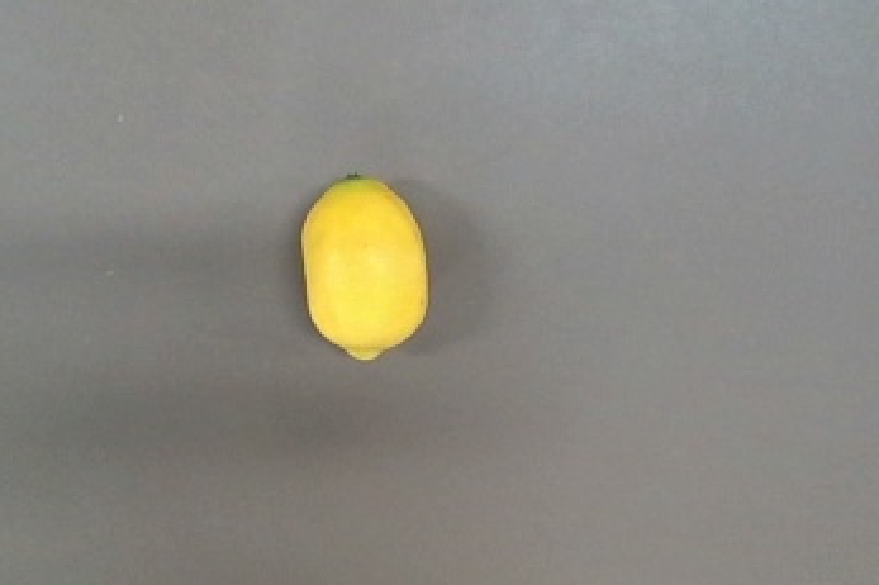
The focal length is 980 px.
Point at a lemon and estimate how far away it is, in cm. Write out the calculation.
Position in the image: (360, 234)
Opposite edges: (355, 175), (375, 356)
Apparent span = √((375 − 355)² + (356 − 175)²) = 182 px
True span ≈ 9.0 cm
Distance from the camera = focal length × true span / apparent span = 980 × 9.0 / 182 = 48.5 cm
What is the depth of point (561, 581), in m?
0.561
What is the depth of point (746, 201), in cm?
51.2
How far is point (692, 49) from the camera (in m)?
0.497
